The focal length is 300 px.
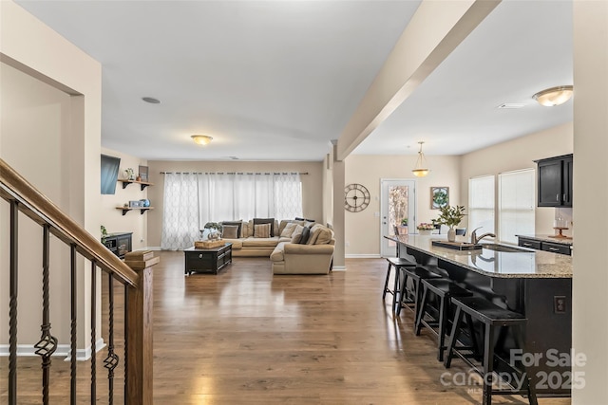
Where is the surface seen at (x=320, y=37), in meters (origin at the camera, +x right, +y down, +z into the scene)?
(0.13, -1.27, 2.34)

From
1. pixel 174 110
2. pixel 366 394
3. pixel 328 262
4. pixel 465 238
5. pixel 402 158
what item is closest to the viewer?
pixel 366 394

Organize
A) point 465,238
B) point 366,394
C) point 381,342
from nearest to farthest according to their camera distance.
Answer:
point 366,394 → point 381,342 → point 465,238

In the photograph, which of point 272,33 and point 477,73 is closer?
point 272,33

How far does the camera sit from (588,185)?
0.84 metres

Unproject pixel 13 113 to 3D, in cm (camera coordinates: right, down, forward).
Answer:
(-245, -75, 256)

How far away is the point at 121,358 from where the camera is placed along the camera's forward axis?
2.76 metres

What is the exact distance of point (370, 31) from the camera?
2256 mm

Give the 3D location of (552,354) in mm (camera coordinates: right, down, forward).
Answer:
(1702, 1042, 2080)

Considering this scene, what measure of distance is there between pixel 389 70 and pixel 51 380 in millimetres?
3618

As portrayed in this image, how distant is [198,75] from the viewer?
3.02m

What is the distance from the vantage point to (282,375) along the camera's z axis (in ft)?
7.77

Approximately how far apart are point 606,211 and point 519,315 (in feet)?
5.43

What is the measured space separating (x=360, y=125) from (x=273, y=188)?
17.4 feet

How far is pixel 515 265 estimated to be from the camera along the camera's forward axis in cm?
223

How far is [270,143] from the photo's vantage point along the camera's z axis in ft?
20.6

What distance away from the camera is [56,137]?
2564 millimetres

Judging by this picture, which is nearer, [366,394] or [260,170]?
[366,394]

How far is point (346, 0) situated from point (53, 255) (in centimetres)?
301

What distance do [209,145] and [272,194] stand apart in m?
2.71

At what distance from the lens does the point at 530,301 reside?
2086mm

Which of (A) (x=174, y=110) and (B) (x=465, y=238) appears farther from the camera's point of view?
(A) (x=174, y=110)

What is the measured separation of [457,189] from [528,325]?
249 inches
